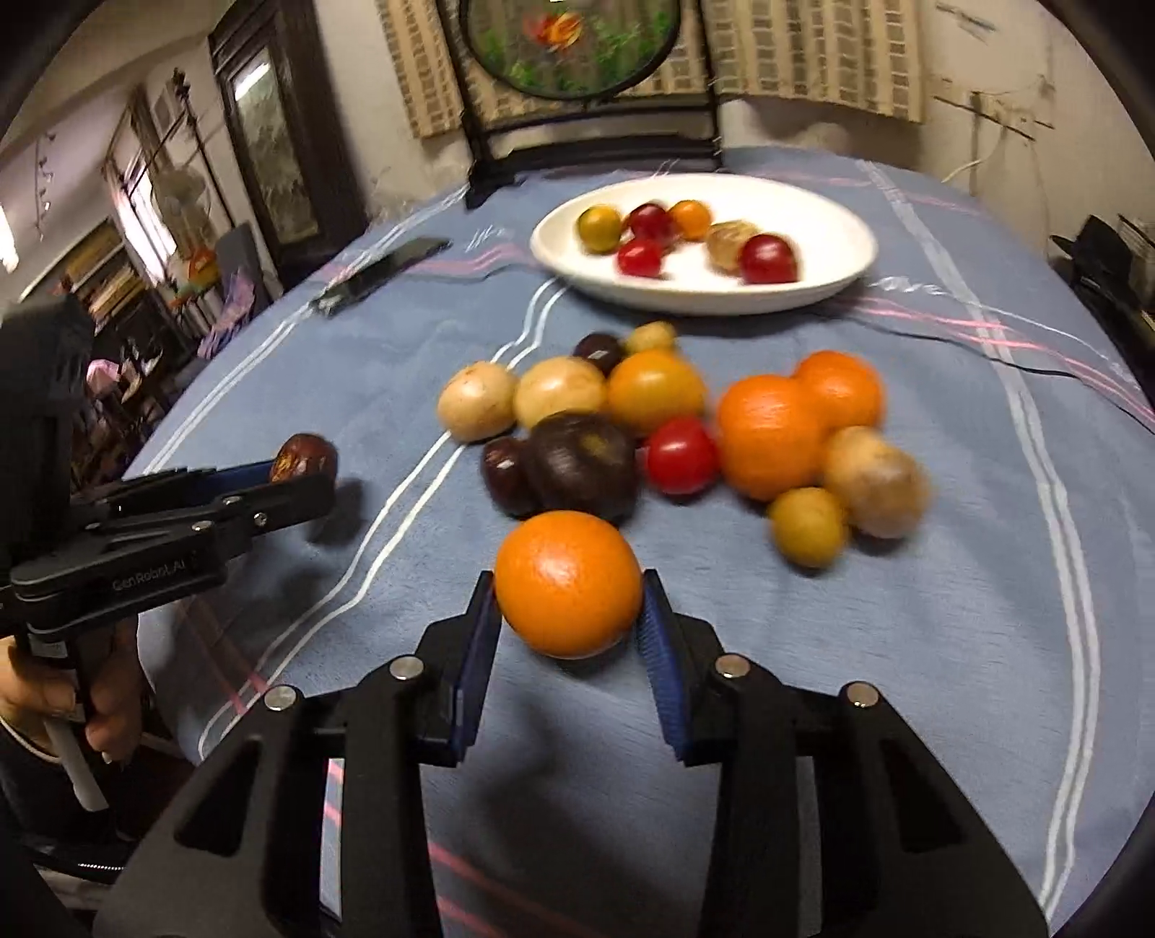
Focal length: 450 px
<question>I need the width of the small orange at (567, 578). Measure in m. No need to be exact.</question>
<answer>0.04</answer>
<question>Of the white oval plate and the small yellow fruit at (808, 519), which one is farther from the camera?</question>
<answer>white oval plate</answer>
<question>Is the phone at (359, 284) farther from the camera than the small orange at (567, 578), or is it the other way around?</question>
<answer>phone</answer>
